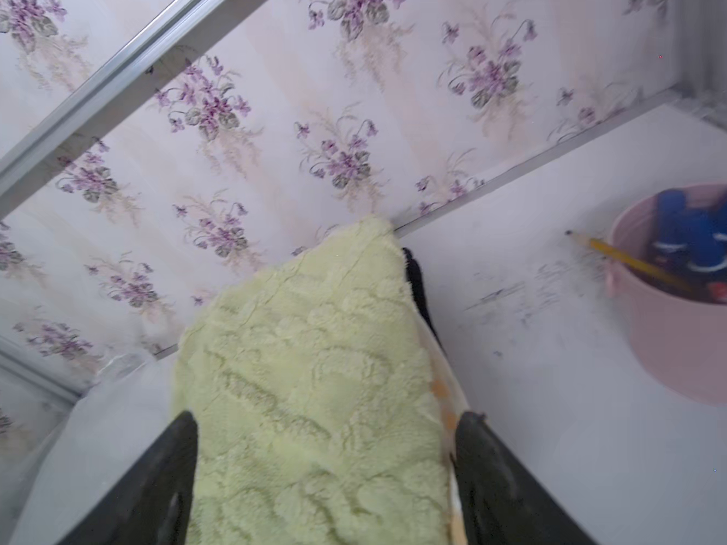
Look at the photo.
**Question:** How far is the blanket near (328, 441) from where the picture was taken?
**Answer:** 256 millimeters

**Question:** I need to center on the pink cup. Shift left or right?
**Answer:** right

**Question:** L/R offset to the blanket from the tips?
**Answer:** right by 6 millimeters

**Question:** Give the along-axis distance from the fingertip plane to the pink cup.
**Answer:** 102 millimeters

